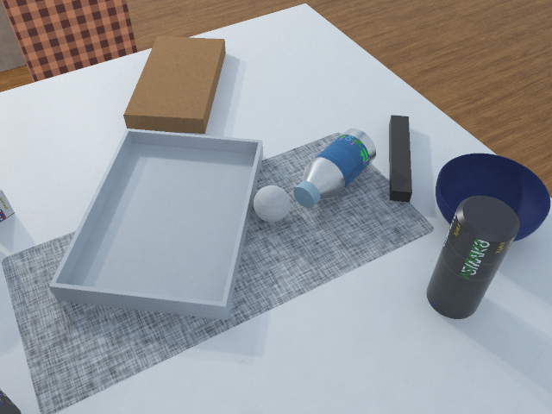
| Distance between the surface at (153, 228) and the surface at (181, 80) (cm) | 26 cm |
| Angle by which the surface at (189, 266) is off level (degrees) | 0 degrees |
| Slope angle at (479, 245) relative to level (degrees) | 90 degrees |
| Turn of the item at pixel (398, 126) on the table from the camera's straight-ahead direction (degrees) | 8 degrees |
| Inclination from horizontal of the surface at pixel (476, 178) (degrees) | 48 degrees |
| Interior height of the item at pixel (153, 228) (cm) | 2 cm |
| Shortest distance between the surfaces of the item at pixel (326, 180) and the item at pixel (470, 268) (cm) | 14 cm |
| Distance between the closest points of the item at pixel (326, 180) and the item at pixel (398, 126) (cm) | 2 cm |
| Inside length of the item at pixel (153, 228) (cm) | 24 cm |
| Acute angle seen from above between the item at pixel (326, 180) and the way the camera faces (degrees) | 39 degrees |
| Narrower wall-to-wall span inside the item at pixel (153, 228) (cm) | 17 cm |
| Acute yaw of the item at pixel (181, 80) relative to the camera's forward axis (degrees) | 4 degrees |
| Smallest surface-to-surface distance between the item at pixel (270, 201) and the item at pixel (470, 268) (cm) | 17 cm |
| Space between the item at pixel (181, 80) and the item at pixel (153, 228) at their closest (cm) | 3 cm |
